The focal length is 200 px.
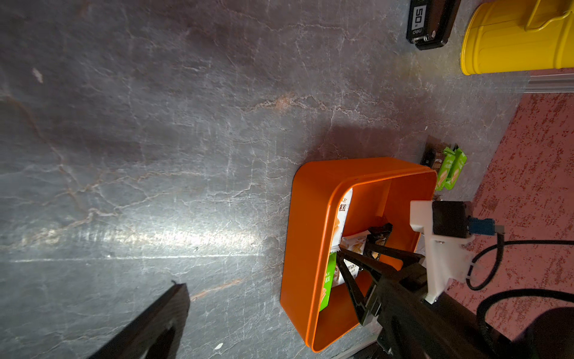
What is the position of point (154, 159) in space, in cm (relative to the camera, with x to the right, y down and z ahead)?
(-8.7, -1.2, 13.5)

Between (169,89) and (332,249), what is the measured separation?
0.669 ft

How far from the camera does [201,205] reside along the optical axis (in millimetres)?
161

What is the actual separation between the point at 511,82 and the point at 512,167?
250 mm

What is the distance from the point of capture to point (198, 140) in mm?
146

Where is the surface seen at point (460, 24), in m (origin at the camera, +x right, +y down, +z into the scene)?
(0.251, -0.205, 0.288)

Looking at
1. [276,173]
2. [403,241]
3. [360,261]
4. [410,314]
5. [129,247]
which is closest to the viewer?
[410,314]

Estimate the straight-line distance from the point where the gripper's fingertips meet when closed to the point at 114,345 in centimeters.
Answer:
6.2

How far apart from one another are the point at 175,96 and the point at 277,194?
114mm

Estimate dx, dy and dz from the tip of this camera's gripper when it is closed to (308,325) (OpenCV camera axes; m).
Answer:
(0.023, 0.087, 0.106)

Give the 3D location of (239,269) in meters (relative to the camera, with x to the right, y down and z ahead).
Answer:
(-0.046, 0.085, 0.201)

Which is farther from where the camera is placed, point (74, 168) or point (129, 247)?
point (129, 247)

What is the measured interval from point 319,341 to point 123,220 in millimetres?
220

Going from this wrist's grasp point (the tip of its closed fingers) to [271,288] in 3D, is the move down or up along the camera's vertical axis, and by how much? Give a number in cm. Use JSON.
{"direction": "down", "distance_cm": 7.0}

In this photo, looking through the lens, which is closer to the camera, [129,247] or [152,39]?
[152,39]

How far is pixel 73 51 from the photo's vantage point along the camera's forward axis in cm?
10.2

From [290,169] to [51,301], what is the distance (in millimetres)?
188

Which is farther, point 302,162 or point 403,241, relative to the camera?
point 403,241

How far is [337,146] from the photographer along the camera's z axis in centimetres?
22.5

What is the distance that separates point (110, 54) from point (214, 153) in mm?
76

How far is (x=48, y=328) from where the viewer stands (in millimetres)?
130

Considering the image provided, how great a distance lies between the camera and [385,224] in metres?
0.317

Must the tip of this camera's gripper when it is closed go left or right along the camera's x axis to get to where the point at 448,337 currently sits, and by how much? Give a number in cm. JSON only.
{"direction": "right", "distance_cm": 5.0}

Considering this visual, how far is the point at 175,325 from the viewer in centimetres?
8.5

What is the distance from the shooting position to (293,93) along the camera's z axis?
0.579 ft

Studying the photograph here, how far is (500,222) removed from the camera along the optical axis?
59.2 cm

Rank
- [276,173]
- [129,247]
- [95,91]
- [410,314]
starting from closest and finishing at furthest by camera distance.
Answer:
1. [410,314]
2. [95,91]
3. [129,247]
4. [276,173]
